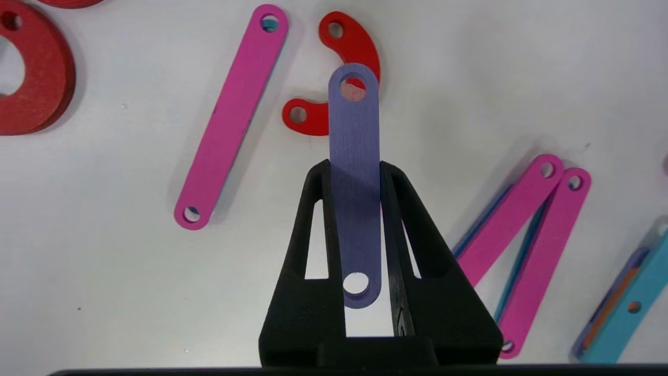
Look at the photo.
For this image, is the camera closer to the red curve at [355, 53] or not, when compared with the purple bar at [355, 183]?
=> no
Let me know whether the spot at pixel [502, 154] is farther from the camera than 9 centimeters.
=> yes
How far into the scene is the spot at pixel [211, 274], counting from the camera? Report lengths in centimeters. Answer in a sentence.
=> The estimated depth of the spot at pixel [211, 274] from the camera is 20.8 centimeters.
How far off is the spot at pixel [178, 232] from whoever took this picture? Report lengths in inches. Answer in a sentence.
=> From the lens, the spot at pixel [178, 232] is about 8.0 inches away.
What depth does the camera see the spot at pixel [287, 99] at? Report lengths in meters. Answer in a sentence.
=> The estimated depth of the spot at pixel [287, 99] from the camera is 0.193 meters.
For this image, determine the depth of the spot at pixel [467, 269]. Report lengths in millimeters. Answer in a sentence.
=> From the viewpoint of this photo, the spot at pixel [467, 269] is 206 millimeters away.
